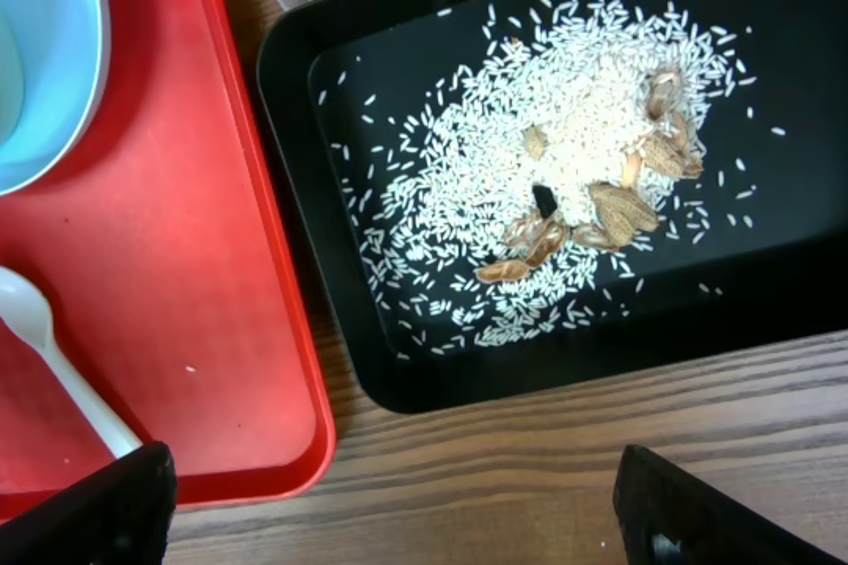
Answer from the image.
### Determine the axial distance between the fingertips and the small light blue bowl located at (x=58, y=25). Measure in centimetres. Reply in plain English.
The gripper's remaining advance to be level with the small light blue bowl located at (x=58, y=25) is 20.3 cm.

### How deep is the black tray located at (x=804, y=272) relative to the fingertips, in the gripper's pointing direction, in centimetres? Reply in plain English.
For the fingertips to be even with the black tray located at (x=804, y=272), the arm must advance 15.1 cm.

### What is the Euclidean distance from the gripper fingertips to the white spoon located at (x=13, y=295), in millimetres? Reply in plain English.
The white spoon located at (x=13, y=295) lies roughly 294 mm from the fingertips.

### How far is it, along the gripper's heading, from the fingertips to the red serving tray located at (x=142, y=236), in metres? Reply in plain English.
Only counting the approach direction, the red serving tray located at (x=142, y=236) is forward of the fingertip plane by 0.192 m.

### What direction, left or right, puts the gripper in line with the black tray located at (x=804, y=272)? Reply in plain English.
To center on the black tray located at (x=804, y=272), the arm must translate right.

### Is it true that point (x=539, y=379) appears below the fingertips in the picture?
No.

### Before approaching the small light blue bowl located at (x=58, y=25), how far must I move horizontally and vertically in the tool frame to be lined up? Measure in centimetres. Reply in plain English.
In the tool frame, pointing the fingers straight at the small light blue bowl located at (x=58, y=25) calls for a shift of 16.5 cm to the left and 8.3 cm up.

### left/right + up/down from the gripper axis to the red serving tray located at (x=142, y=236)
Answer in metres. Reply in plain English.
The in-plane displacement from the gripper axis to the red serving tray located at (x=142, y=236) amounts to 0.140 m to the left and 0.022 m down.

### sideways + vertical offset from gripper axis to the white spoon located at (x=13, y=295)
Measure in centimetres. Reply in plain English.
The alignment correction needed for the white spoon located at (x=13, y=295) in the gripper's frame is 22.0 cm to the left and 5.7 cm down.

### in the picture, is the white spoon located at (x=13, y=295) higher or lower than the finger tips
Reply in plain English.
In the picture, the white spoon located at (x=13, y=295) appears higher than the finger tips.

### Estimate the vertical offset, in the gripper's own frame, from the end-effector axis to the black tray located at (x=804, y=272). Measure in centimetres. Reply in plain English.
For the arm to point straight at the black tray located at (x=804, y=272), its up/down shift in the end effector's frame is 2.5 cm down.

